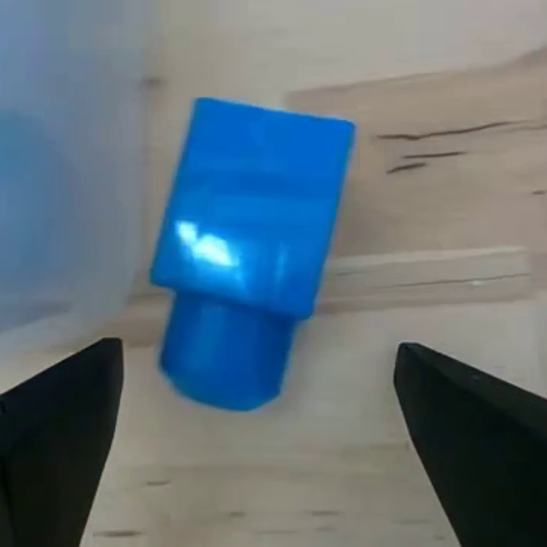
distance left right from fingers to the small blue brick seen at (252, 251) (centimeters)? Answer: For the small blue brick seen at (252, 251): 0.3 cm left.
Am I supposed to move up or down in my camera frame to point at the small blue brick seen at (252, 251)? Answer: Needs to go up.
